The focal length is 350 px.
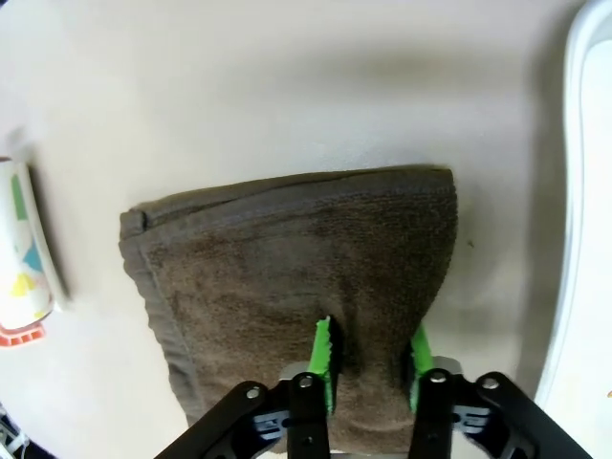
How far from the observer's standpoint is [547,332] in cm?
13.0

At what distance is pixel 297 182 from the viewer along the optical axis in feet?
0.445

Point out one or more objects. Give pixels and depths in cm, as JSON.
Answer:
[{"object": "brown towel", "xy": [277, 248], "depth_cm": 14.1}]

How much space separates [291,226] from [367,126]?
48 millimetres

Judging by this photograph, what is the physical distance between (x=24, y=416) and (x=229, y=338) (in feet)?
1.725

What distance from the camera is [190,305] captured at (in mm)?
161

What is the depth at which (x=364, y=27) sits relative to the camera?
11.2cm

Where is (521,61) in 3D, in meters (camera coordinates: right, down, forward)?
(0.083, -0.067, 0.100)

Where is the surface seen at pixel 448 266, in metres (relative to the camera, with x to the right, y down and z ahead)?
(0.060, 0.011, 0.133)

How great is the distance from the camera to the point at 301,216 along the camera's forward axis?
13.4 centimetres

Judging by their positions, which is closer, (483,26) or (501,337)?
(483,26)

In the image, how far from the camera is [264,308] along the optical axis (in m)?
0.152

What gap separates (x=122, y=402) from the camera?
23.7 centimetres

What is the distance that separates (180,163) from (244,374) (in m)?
0.109

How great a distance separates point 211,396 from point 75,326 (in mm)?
127

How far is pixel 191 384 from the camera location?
184mm

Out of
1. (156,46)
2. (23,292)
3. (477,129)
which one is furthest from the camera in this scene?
(23,292)
